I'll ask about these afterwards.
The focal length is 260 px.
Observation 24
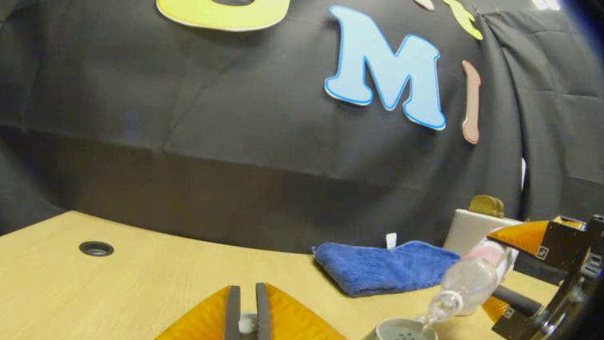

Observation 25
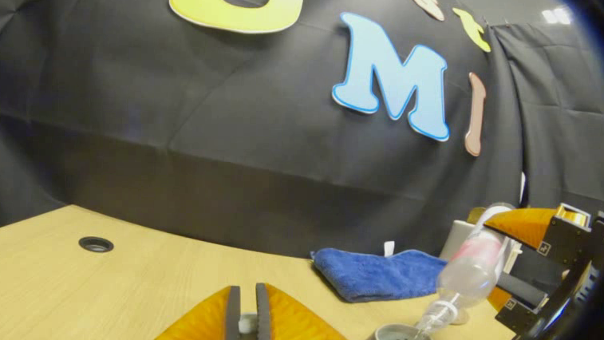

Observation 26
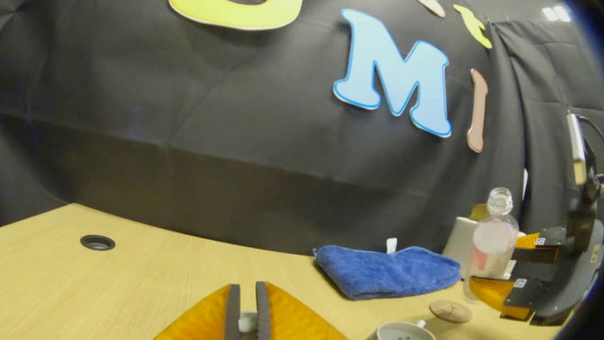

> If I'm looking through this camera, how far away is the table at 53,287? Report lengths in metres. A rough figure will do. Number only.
0.14
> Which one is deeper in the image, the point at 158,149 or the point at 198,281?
point at 158,149
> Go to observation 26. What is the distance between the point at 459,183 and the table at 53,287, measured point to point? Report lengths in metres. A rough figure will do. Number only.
0.91
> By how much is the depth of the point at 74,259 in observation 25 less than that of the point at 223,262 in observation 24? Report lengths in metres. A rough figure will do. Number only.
0.18
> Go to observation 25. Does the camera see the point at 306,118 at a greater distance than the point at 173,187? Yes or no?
yes
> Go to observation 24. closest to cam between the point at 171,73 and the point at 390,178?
point at 171,73
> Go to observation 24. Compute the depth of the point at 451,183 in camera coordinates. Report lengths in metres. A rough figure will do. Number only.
0.66
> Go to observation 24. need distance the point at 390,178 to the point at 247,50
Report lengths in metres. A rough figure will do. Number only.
0.46
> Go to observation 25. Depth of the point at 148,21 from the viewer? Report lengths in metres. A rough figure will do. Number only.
0.38
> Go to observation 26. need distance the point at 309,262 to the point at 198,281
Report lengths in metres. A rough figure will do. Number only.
0.26
